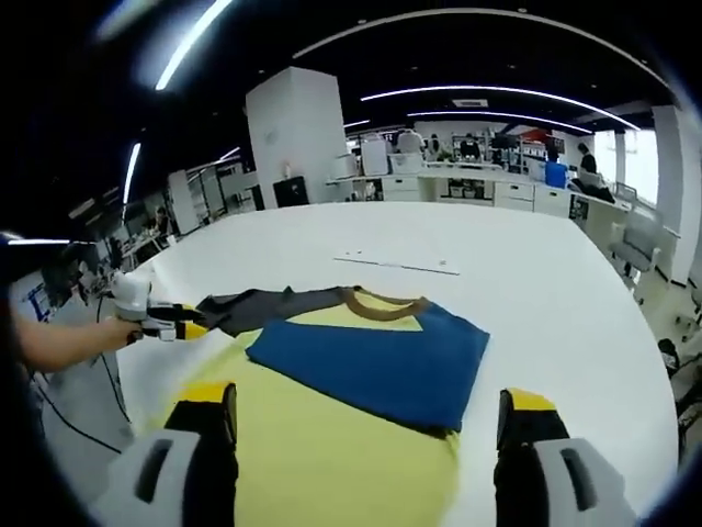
what is the distance from camera to the strip near (395,265) minus the distance to the dark sleeve near (269,305)
Around 8.1 centimeters.
Could you check if the spot at (208,193) is closer to the camera than 200 centimeters?
Nope.
what is the distance from camera to the spot at (278,107) minus the distance to the spot at (381,215)
Around 137.0 centimeters.
How far from the dark sleeve near (269,305) is the spot at (208,193)?
Around 671.3 centimeters.
How far is the blue sleeve near (373,357) from where the picture was taken?
Around 27.9 centimeters.
